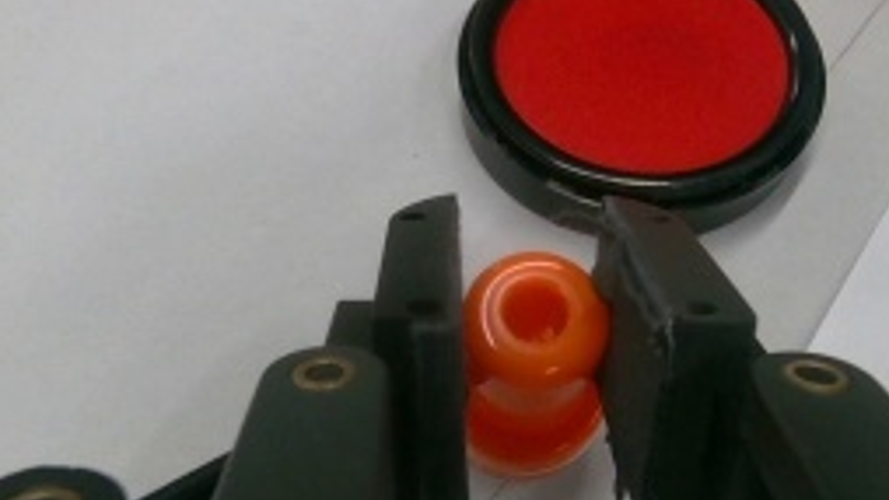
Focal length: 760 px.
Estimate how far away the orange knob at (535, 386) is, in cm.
11.1
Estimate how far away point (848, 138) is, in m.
0.15
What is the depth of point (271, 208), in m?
0.14
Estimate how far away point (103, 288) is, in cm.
13.7
